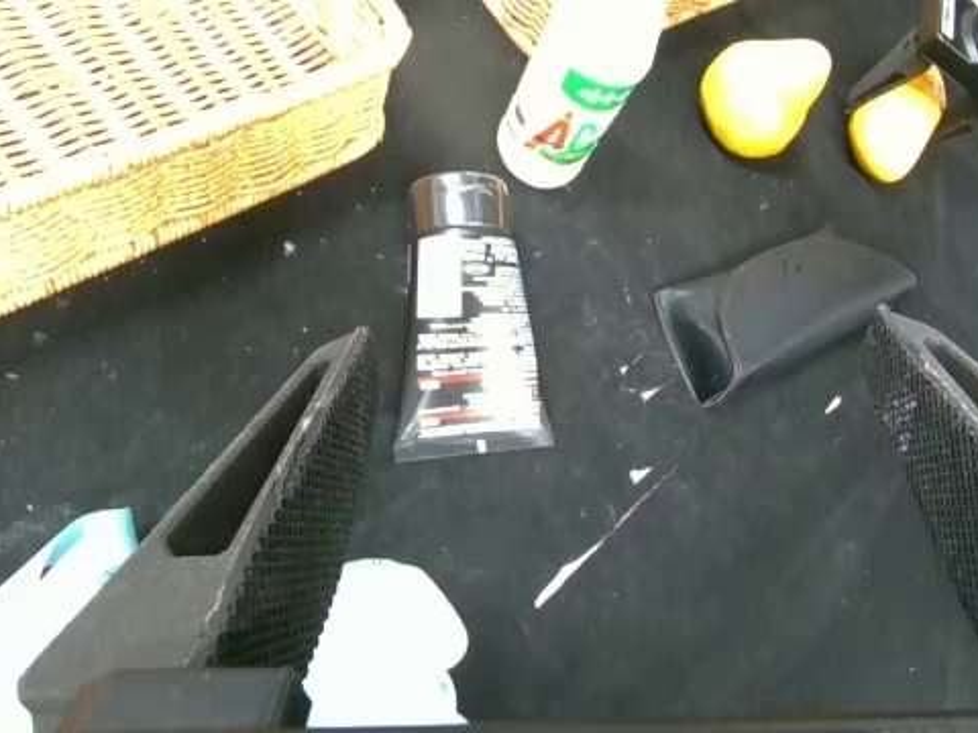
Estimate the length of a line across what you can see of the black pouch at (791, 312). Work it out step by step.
True size ≈ 6.5 cm
Opposite edges: (762, 253), (812, 353)
Apparent size = √((812 − 762)² + (353 − 253)²) = 112 px
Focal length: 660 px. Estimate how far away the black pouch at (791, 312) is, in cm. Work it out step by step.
Distance = focal length × true size / apparent size = 660 × 6.5 / 112 = 38.3 cm
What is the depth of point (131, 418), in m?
0.258
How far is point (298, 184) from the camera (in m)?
0.317
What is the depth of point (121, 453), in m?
0.253
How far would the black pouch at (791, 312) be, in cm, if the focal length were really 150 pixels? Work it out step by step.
Distance = focal length × true size / apparent size = 150 × 6.5 / 112 = 8.7 cm
